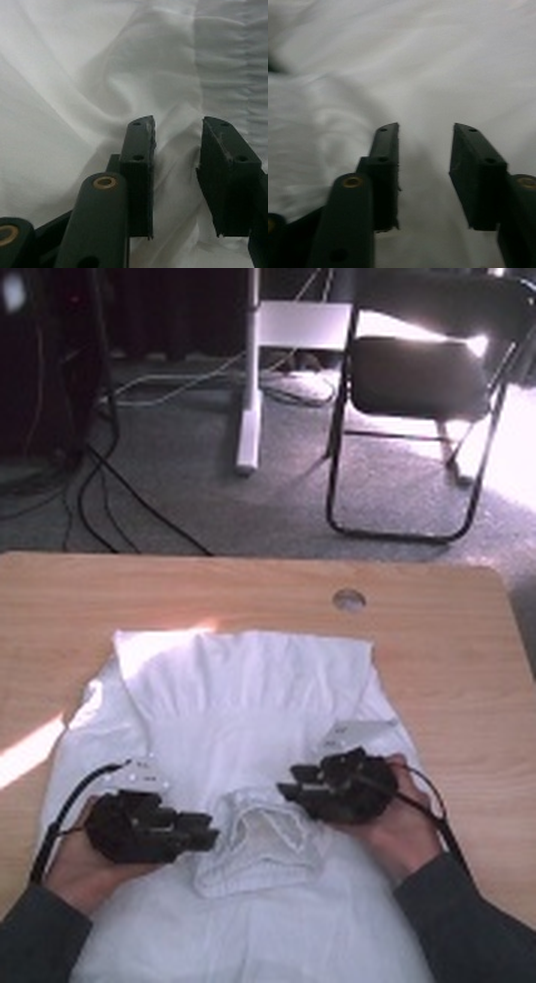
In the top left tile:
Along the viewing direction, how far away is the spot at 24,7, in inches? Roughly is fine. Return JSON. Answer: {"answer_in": 6}
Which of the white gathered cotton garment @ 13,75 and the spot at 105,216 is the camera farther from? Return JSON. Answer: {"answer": "white gathered cotton garment @ 13,75"}
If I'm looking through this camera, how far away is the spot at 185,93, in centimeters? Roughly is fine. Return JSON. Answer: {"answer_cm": 13}
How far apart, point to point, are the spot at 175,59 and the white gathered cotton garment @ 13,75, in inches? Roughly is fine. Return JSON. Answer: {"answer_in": 3}
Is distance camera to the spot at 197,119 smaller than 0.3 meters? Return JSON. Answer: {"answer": true}
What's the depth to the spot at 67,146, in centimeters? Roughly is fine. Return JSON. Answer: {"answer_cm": 12}
